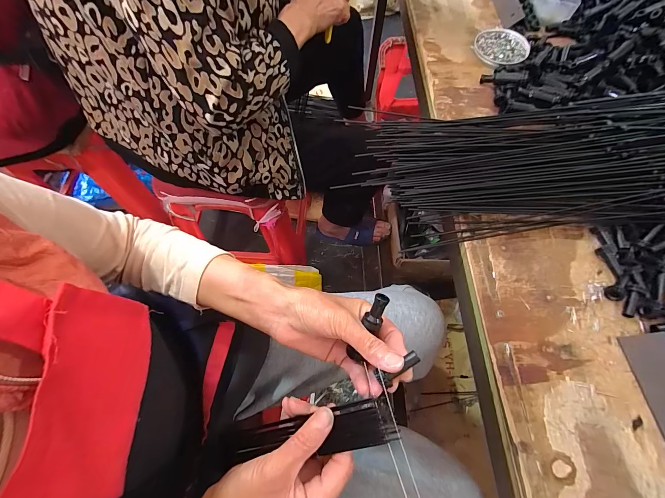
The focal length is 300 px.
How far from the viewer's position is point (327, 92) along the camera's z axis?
1.557 metres

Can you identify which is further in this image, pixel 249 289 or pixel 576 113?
pixel 576 113

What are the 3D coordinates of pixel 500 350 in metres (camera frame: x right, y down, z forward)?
(0.182, 0.110, 0.329)

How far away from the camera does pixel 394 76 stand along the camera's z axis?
0.964 metres

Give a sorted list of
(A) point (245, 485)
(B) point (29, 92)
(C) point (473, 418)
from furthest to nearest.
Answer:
1. (C) point (473, 418)
2. (B) point (29, 92)
3. (A) point (245, 485)

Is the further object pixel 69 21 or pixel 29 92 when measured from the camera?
pixel 29 92

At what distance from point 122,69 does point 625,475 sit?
77.7 cm

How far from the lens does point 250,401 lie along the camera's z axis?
424mm

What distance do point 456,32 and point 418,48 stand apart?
0.273 ft

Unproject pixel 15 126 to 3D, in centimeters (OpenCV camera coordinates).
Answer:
(-63.6, -24.6, 61.0)

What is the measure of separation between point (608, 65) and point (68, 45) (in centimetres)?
83.2

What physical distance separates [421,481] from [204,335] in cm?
31.7

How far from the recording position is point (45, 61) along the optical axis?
0.605 meters

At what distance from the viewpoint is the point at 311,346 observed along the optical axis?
296 millimetres

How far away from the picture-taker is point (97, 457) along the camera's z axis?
190mm

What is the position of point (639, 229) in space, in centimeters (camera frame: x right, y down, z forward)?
(38.2, -2.4, 37.8)

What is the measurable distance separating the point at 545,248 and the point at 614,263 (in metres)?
0.077

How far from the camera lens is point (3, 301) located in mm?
162

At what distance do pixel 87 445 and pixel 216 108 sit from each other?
1.318 ft

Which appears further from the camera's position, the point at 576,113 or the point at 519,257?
the point at 576,113

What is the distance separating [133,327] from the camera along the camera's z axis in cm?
23.4

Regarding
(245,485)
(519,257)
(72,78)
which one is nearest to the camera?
(245,485)

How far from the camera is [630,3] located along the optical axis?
0.508 meters
